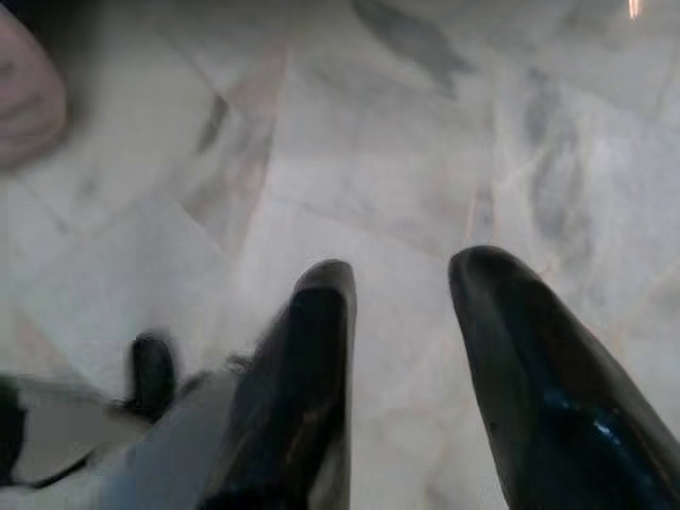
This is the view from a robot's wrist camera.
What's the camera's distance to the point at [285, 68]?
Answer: 69.5 centimetres
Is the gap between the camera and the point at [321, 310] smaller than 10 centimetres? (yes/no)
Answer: yes
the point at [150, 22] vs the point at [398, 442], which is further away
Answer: the point at [150, 22]
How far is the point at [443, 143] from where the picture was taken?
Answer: 66.9 centimetres
